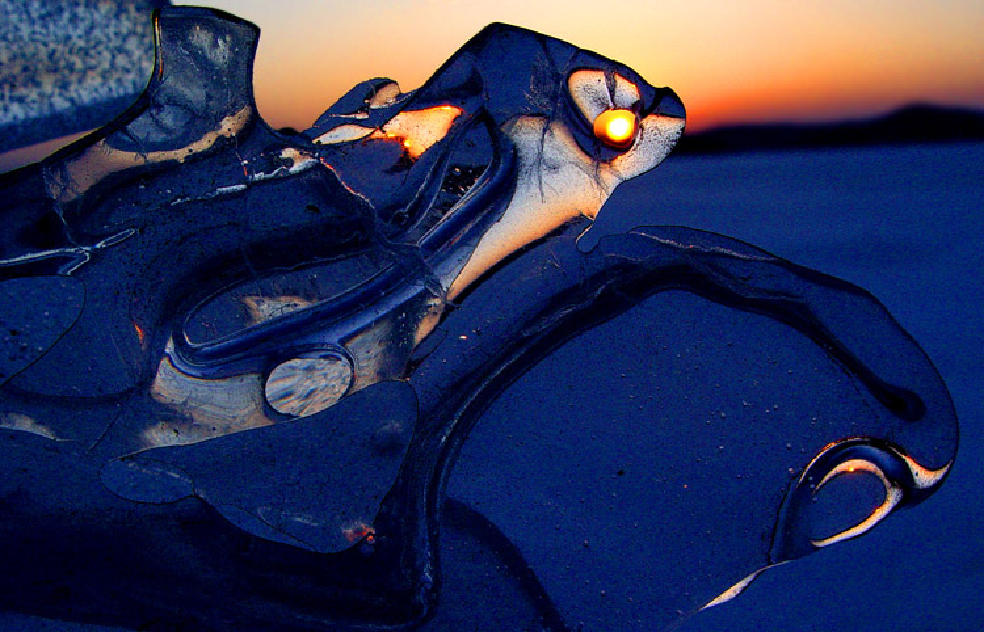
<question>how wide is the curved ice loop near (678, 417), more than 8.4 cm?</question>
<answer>Yes.</answer>
